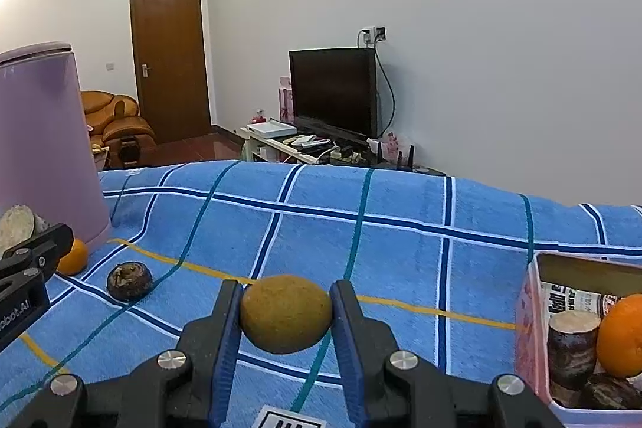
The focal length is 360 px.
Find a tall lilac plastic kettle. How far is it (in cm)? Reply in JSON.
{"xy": [38, 145], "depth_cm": 29.1}
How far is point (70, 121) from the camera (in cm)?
32.0
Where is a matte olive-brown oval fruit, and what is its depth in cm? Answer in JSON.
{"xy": [287, 313], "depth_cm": 10.4}
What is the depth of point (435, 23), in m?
1.328
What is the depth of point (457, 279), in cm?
26.4
